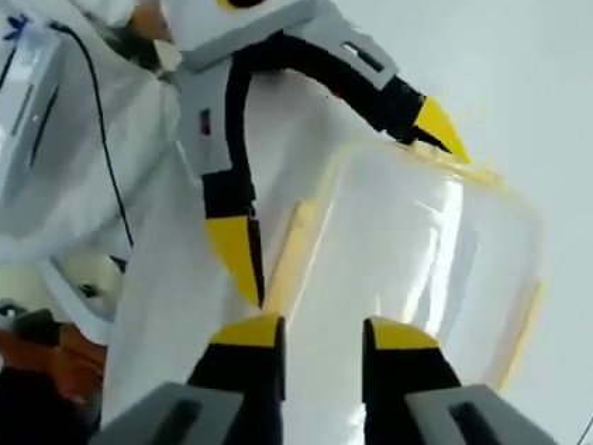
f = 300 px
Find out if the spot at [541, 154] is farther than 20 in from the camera Nope
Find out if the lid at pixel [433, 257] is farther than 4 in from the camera Yep
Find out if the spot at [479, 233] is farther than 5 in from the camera Yep
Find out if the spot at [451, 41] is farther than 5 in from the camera Yep
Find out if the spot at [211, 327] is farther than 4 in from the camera Yep
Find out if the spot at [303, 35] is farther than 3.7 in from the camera Yep
